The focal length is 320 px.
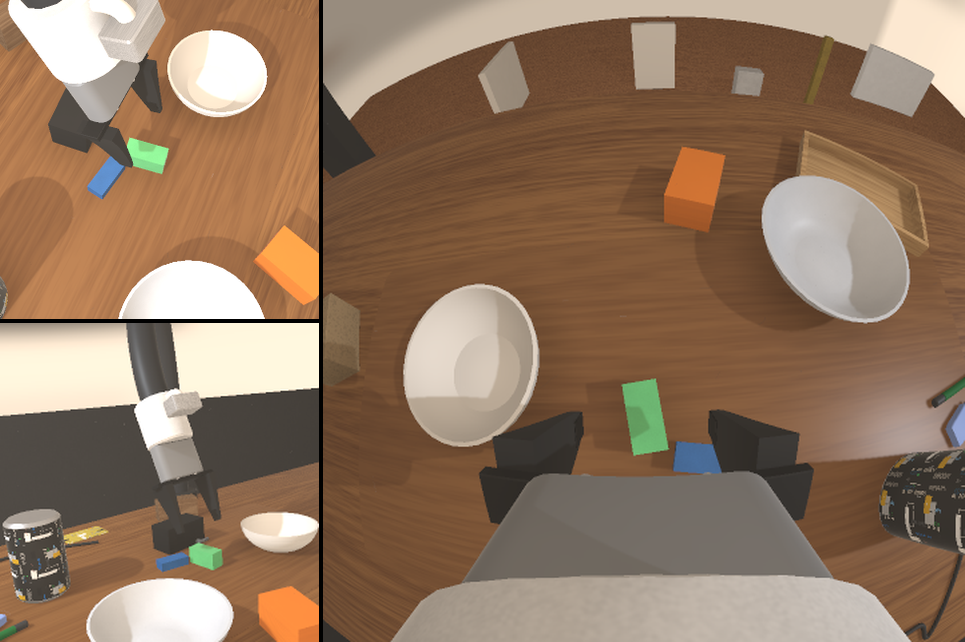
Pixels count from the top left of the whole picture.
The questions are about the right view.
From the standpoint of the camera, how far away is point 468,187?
1.019ft

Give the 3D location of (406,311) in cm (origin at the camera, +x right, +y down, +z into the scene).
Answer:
(-23.8, -0.9, 25.5)

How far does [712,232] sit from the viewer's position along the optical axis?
26.8 cm

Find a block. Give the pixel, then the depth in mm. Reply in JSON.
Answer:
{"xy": [644, 416], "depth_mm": 191}

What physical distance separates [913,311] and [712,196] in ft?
0.746

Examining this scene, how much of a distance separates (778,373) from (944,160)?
539mm

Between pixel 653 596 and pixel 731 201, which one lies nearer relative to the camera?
pixel 653 596

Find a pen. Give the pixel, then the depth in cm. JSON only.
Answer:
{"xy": [962, 383], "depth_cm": 19.3}

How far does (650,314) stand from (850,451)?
193 millimetres

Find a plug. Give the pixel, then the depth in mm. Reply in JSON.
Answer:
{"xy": [960, 424], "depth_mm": 178}

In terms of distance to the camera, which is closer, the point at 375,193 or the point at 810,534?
the point at 810,534

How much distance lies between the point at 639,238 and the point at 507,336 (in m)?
0.138

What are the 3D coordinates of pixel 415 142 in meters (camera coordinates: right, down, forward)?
(-0.382, -0.298, 0.373)

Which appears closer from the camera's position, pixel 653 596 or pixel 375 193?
pixel 653 596

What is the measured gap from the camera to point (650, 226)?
27.2 cm

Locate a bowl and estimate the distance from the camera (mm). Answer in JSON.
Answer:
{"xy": [471, 365], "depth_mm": 229}

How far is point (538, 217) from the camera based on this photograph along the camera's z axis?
284 mm

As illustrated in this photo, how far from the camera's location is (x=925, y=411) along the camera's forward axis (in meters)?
0.197

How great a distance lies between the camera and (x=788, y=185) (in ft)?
0.781

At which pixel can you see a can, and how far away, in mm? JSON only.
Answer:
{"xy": [940, 485], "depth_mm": 118}

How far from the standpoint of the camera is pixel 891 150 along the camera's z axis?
0.319 metres

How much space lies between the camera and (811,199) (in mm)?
251
